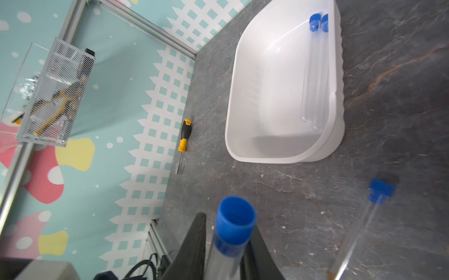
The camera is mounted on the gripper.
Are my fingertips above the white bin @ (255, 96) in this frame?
No.

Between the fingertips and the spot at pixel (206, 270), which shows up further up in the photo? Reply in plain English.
In the photo, the fingertips appear further up.

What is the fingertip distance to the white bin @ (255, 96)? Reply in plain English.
The straight-line distance between the gripper tips and the white bin @ (255, 96) is 10.2 inches.

